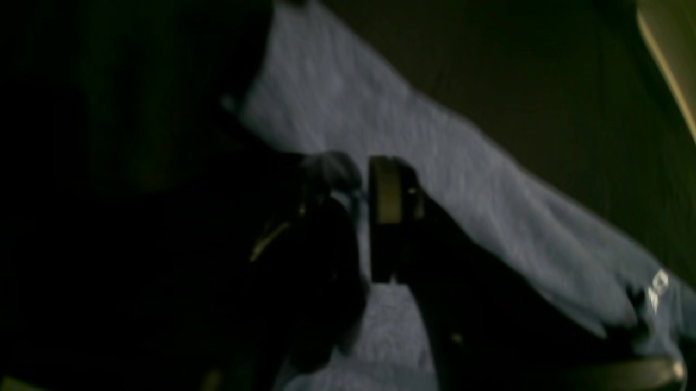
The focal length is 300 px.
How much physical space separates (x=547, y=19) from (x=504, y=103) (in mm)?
169

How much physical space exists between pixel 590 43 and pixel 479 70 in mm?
276

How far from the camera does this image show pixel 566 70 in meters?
0.336

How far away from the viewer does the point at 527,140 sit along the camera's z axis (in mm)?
264

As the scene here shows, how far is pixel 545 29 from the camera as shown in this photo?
328 millimetres

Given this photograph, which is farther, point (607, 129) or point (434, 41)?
point (607, 129)

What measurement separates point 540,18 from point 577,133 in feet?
0.443

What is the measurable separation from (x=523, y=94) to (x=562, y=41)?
139 mm

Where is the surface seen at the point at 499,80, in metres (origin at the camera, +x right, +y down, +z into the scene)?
(0.129, -0.105, 0.260)

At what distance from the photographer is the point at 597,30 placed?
0.413 meters

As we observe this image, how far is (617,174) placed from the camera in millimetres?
359

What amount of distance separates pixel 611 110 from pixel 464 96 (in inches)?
11.92

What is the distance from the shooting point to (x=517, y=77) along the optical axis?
0.908 feet

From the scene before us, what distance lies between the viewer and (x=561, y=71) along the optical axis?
0.329 metres

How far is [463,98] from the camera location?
0.227 m

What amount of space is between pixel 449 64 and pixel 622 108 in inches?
13.86

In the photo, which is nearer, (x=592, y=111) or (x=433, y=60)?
(x=433, y=60)

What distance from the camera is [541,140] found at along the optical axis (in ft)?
0.916

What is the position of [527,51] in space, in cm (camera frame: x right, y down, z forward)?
(17.5, -14.9, 29.6)

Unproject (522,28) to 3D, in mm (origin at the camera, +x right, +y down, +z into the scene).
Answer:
(173, -174, 300)

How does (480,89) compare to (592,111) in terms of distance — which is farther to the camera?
(592,111)
